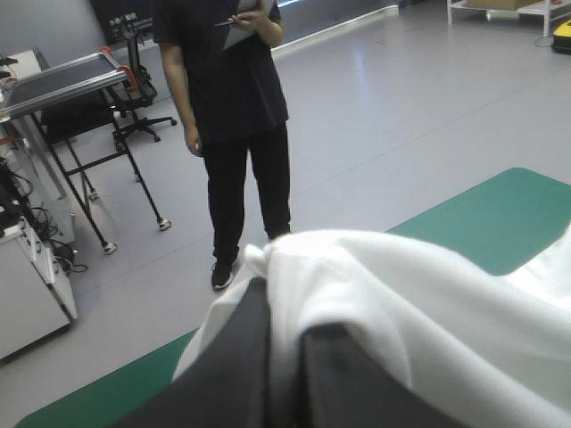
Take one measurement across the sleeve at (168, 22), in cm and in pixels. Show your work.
Real span: about 8.9 cm
Opposite edges: (153, 23), (177, 22)
Span in pixels = sqrt((177 - 153)^2 + (23 - 22)^2) = 24 px
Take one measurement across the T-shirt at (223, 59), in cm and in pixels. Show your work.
Real span: about 30.3 cm
Opposite edges: (189, 76), (262, 41)
Span in pixels = sqrt((262 - 189)^2 + (76 - 41)^2) = 81 px
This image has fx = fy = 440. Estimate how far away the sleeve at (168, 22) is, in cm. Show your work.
Depth = focal length * real span / span in pixels = 440 * 8.9 / 24 = 163.2 cm
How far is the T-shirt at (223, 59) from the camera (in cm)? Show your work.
Depth = focal length * real span / span in pixels = 440 * 30.3 / 81 = 164.6 cm
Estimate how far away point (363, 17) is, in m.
5.921
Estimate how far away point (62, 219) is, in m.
2.958
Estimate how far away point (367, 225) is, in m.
2.287
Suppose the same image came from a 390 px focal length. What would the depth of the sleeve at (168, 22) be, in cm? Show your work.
Depth = focal length * real span / span in pixels = 390 * 8.9 / 24 = 144.6 cm
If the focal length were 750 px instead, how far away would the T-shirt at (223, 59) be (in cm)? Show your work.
Depth = focal length * real span / span in pixels = 750 * 30.3 / 81 = 280.6 cm
